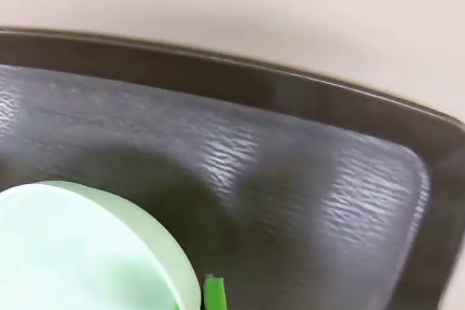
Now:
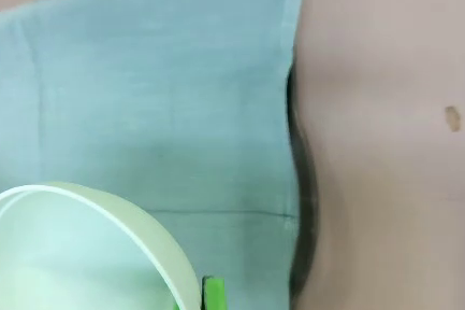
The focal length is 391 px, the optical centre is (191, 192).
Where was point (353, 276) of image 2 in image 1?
out of view
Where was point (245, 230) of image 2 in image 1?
out of view
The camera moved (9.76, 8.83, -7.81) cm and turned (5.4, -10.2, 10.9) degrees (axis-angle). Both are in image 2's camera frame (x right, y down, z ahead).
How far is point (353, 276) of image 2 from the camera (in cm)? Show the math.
Match in image 1: out of view, so can't triangulate
Depth ≈ 23.8 cm
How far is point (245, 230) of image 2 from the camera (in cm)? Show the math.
Match in image 1: out of view, so can't triangulate
Depth ≈ 25.0 cm
